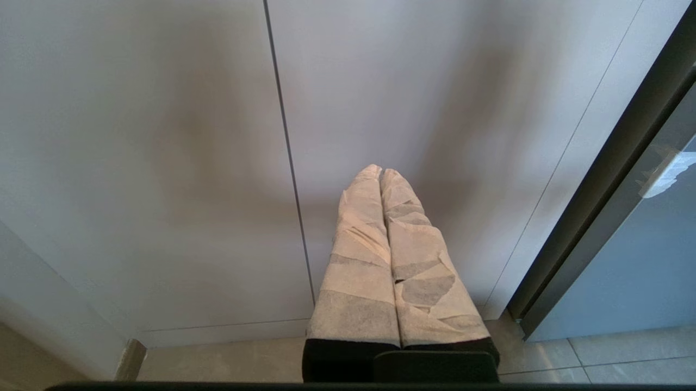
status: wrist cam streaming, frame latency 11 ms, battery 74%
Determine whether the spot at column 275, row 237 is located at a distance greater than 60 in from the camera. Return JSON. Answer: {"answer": false}
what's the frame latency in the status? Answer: 11 ms
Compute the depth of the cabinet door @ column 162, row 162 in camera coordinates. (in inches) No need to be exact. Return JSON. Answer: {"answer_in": 20}
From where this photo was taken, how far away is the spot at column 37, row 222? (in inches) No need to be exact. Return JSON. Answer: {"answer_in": 22}
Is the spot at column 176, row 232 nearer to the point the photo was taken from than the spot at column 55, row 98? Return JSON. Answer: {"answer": false}
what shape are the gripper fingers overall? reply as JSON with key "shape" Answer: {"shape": "long and tapered"}
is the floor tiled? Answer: Yes, the floor is tiled.
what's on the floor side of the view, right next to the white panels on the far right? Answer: A dark-framed grey panel is next to the white panels on the right.
